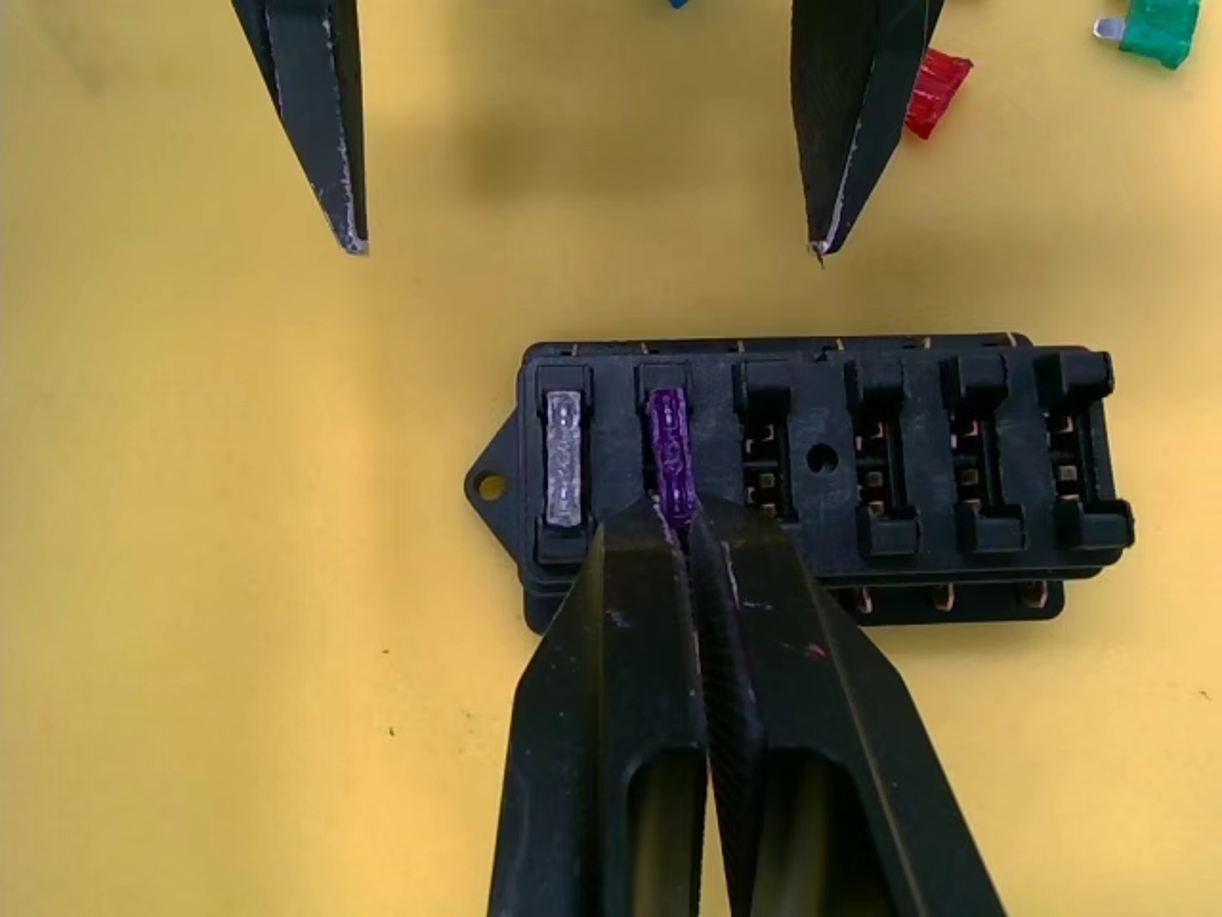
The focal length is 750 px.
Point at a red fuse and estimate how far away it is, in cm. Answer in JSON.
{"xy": [930, 92], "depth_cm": 14.8}
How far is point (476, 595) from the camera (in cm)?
12.7
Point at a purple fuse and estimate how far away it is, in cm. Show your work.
Pixel: (665, 434)
Opposite edges: (664, 389), (680, 535)
Size in the image = √((680 - 664)² + (535 - 389)²) = 147 px
Real size ≈ 2.2 cm
Distance = focal length × real size / size in the image = 750 × 2.2 / 147 = 11.2 cm
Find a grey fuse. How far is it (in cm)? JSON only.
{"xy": [568, 459], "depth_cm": 10.6}
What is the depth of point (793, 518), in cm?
11.0
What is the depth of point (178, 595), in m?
0.123
